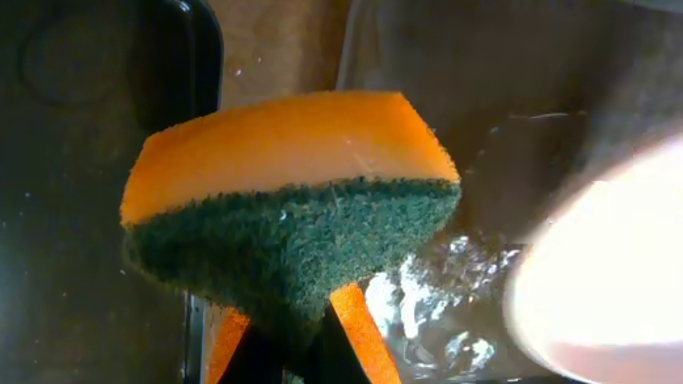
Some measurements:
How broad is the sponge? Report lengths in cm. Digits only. 5.1
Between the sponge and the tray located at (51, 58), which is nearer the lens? sponge
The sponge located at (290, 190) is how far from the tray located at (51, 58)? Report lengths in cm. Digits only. 16.1
